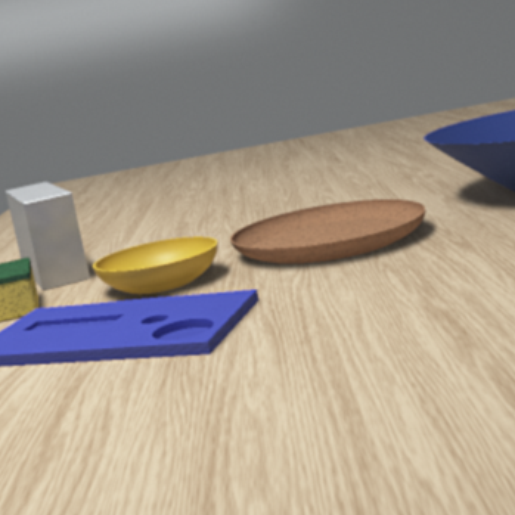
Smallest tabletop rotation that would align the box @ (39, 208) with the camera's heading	20°
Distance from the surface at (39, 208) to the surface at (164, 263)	13 centimeters
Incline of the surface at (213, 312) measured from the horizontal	1°
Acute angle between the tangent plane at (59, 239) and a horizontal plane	90°
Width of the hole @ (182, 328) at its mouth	4 centimeters
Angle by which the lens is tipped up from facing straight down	77°
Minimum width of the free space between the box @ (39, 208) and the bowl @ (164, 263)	4 centimeters
